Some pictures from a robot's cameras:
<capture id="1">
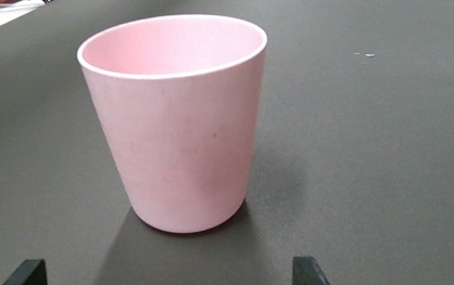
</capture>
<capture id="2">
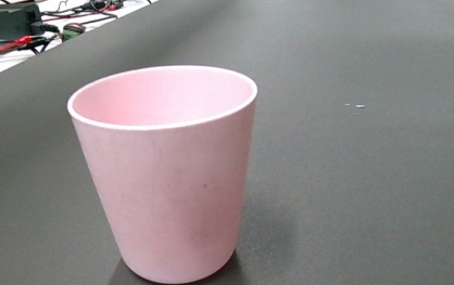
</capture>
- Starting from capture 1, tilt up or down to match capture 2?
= up
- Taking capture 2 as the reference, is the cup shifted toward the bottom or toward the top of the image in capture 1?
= toward the top
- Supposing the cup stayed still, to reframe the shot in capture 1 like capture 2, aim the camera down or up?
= up
